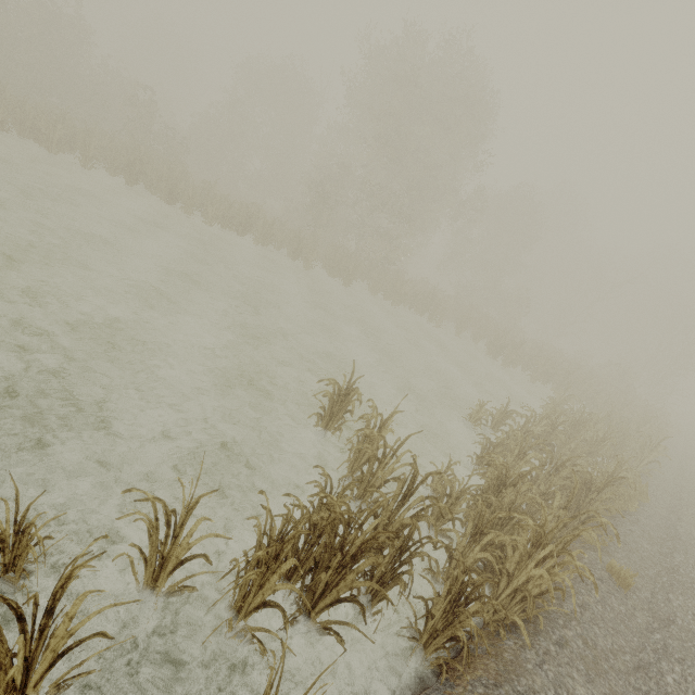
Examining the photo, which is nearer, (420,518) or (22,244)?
(420,518)

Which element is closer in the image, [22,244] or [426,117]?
[22,244]

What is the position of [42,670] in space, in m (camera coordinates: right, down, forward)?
(-1.91, 2.03, 2.18)

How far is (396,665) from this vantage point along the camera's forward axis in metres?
3.68

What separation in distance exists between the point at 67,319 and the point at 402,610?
7478 millimetres

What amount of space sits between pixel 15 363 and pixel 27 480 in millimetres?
2315

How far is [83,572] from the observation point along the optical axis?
3311mm

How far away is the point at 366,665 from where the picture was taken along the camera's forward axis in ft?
11.9

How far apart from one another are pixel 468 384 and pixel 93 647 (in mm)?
13765

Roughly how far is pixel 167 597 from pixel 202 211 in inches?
736

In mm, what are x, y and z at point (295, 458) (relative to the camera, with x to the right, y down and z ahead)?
(-893, 1927, 6016)

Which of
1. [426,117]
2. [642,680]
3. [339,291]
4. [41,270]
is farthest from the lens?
[426,117]

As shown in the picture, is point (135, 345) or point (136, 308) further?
point (136, 308)

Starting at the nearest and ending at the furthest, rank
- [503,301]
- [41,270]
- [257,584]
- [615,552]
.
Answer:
[257,584] → [615,552] → [41,270] → [503,301]

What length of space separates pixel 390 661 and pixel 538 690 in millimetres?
1411

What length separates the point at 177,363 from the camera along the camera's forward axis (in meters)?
6.91

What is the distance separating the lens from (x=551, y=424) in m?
10.8

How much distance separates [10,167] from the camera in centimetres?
1295
